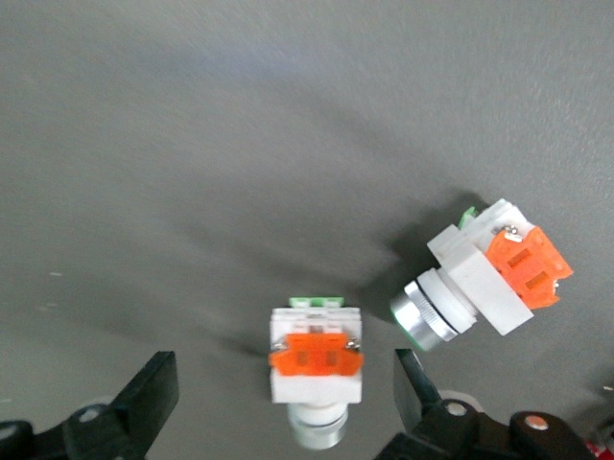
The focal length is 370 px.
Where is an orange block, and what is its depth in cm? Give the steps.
Location: (530, 264)
Edge pixels: (508, 282), (553, 246)
Apparent size = √((553 - 508)² + (282 - 246)²) = 58 px
True size ≈ 2.0 cm
Depth = focal length · true size / apparent size = 370 · 2.0 / 58 = 12.8 cm
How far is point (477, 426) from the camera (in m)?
0.10
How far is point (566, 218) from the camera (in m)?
0.15
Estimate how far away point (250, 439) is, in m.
0.20
